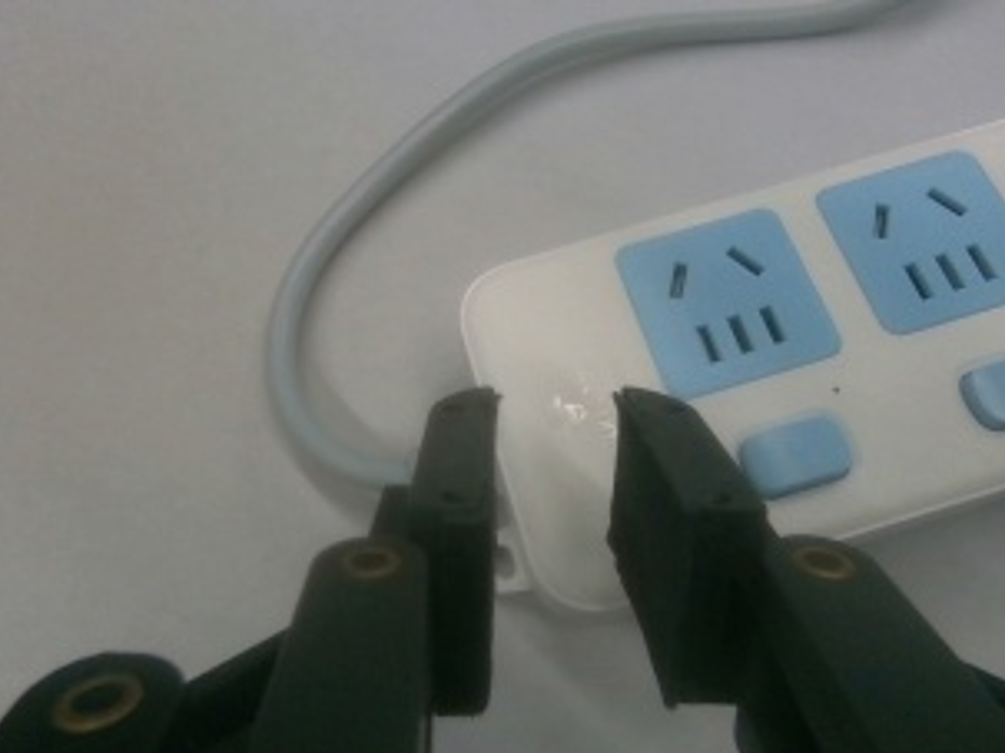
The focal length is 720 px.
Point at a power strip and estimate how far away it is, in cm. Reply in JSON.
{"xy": [910, 316], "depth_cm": 13.4}
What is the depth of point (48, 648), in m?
0.156
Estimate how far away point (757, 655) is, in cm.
7.2
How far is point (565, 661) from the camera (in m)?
0.147
